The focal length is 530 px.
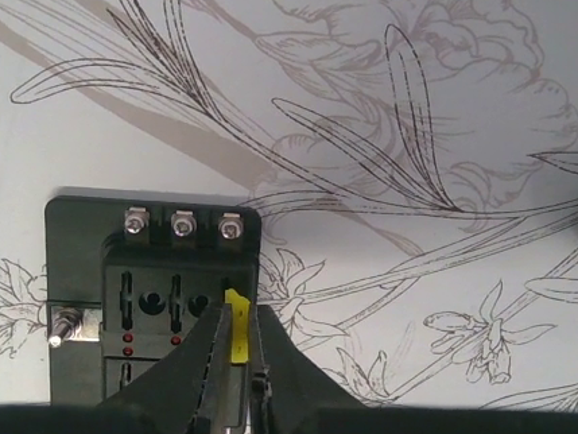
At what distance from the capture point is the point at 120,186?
17.1cm

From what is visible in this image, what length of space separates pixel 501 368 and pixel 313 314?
74 mm

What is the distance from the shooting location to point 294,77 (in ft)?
0.558

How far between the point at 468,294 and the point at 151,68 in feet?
0.430

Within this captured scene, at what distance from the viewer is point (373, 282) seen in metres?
0.186

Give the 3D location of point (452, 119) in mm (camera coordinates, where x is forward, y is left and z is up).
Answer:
(177, -52, 31)

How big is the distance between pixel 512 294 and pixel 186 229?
116 millimetres

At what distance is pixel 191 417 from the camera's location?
0.071 m

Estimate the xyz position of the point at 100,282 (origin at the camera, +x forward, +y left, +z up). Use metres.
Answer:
(0.172, 0.063, -0.022)

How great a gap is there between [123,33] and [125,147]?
1.37 inches

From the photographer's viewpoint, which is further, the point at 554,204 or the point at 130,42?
the point at 554,204

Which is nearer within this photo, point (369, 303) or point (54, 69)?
point (54, 69)

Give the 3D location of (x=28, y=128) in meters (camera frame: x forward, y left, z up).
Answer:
(0.165, 0.083, 0.028)

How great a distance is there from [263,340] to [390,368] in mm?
97

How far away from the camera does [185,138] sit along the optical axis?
17.0cm

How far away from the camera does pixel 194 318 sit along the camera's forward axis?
0.160 meters

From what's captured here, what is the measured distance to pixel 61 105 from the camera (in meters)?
0.165

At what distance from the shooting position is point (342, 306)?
0.187 meters

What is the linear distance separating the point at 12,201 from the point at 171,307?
0.213 feet

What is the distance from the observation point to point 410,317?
190mm

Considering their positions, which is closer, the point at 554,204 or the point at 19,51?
the point at 19,51
